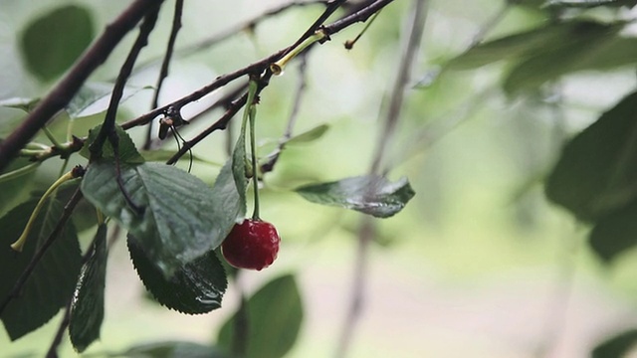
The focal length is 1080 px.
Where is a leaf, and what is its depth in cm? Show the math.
Position in the image: (165, 211)
Edges: (86, 175), (223, 239)
Size in pixels = √((223 − 86)² + (239 − 175)²) = 151 px
Actual size ≈ 4.3 cm
Distance = focal length × actual size ÷ size in pixels = 1080 × 4.3 ÷ 151 = 30.8 cm
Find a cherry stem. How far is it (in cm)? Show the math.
Position in the image: (254, 158)
Edges: (251, 103), (257, 219)
Size in pixels = √((257 − 251)² + (219 − 103)²) = 116 px
Actual size ≈ 3.6 cm
Distance = focal length × actual size ÷ size in pixels = 1080 × 3.6 ÷ 116 = 33.5 cm
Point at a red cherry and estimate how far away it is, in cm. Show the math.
Position in the image: (251, 245)
Edges: (223, 254), (279, 237)
Size in pixels = √((279 − 223)² + (254 − 237)²) = 59 px
Actual size ≈ 1.9 cm
Distance = focal length × actual size ÷ size in pixels = 1080 × 1.9 ÷ 59 = 34.8 cm
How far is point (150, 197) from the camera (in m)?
0.31
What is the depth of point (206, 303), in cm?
33.7
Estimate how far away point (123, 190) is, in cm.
30.3
